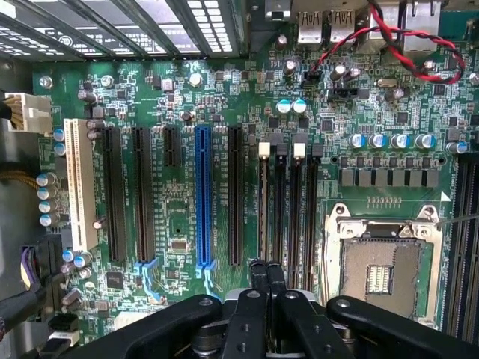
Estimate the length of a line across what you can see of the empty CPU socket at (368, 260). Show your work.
Physical size: about 7.2 cm
Endpoints: (329, 259), (439, 262)
Size in the image = sqrt((439 - 329)^2 + (262 - 259)^2) = 110 px
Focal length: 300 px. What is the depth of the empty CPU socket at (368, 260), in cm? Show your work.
Distance = focal length * physical size / size in the image = 300 * 7.2 / 110 = 19.6 cm
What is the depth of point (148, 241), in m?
0.198
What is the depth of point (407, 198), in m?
0.187
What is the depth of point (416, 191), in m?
0.186
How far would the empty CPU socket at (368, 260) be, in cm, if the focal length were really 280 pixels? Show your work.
Distance = focal length * physical size / size in the image = 280 * 7.2 / 110 = 18.3 cm
